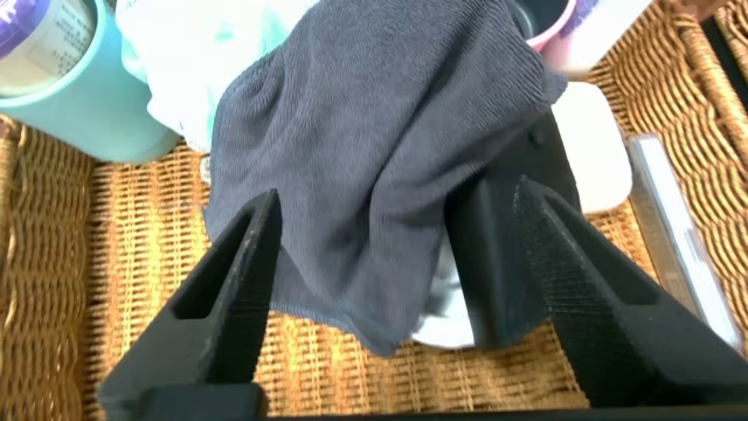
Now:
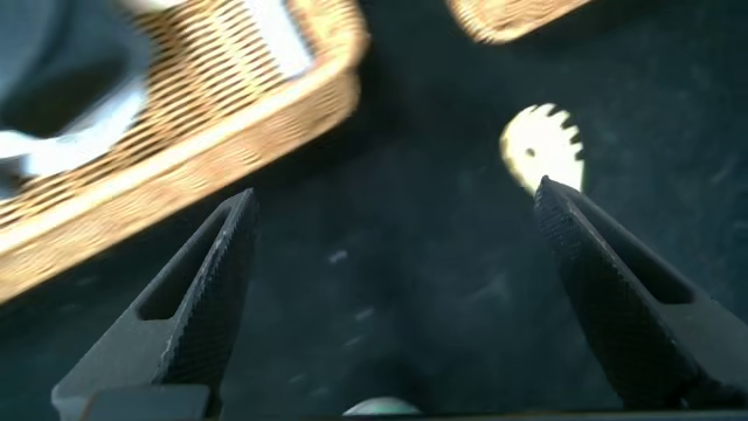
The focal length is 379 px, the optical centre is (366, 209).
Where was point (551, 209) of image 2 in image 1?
on the gripper
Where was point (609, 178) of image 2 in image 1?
out of view
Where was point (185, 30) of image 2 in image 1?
hidden
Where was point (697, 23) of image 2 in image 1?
out of view
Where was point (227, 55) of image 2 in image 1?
hidden
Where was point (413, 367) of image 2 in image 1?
out of view
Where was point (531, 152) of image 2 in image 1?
out of view
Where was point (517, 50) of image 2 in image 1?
out of view
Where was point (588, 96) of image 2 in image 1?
out of view
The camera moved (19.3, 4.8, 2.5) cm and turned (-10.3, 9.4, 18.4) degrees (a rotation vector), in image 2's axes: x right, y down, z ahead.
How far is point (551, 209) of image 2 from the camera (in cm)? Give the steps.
In image 1: it moves with the camera, so can't triangulate
Depth ≈ 11.3 cm
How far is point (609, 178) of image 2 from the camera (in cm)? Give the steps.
In image 1: out of view, so can't triangulate
Depth ≈ 24.1 cm
